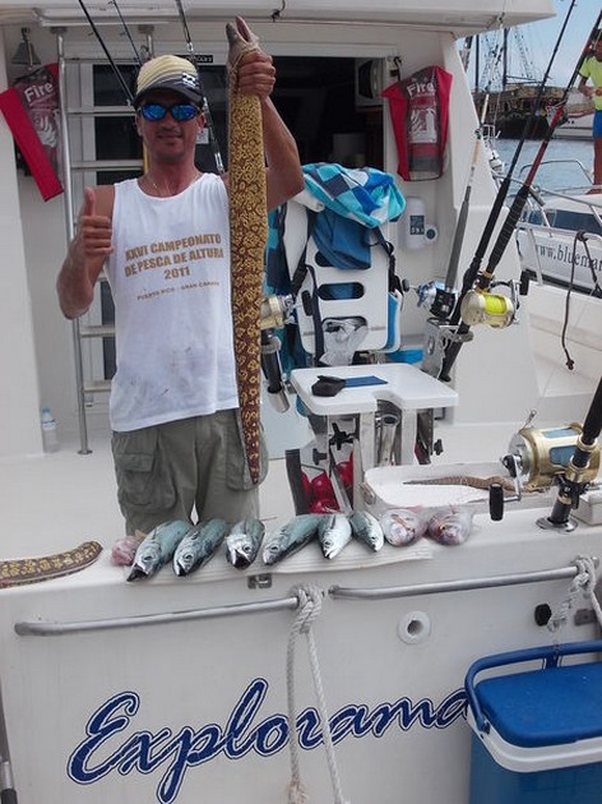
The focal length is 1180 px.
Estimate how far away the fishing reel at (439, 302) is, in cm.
400.0
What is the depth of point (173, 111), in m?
2.846
